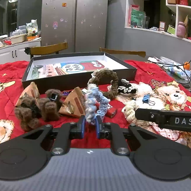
As the crow flies, the small red packet at pixel <110, 112> to the blue binder clip at pixel <146, 99> is 11 centimeters.
The distance between the lens and the printed sheet at pixel <74, 68> is 37 centimeters.
Looking at the blue binder clip at pixel <146, 99> and the shallow black box at pixel <128, 70>, the camera sits closer to the blue binder clip.
In this image, the depth of the small red packet at pixel <110, 112> is roughly 20 centimeters.
Between the blue scrunchie at pixel <95, 101> and the point at <123, 72>, the one that comes first in depth is the blue scrunchie at pixel <95, 101>.
The point at <27, 108> appears at a camera distance of 14 centimeters.
As the crow flies, the point at <123, 72> to the blue scrunchie at pixel <95, 101> is 19 centimeters.
